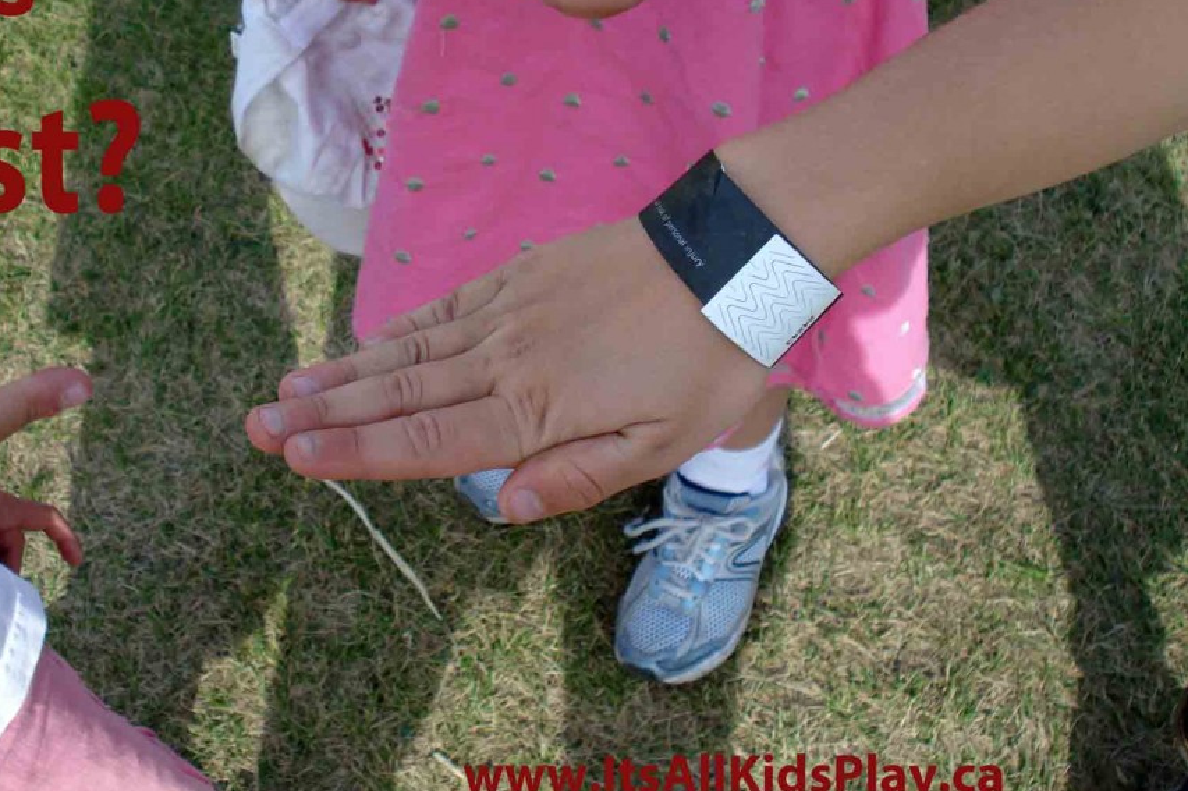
[request] I'm wondering whether the blue athletic sneaker located at (695, 575) is less wide than 20 cm. (Y/N)
[reply] Y
[request] Depth reading at the white ankle sock, in centimeters?
[reply] Seen from the camera, the white ankle sock lies at a depth of 90.0 cm.
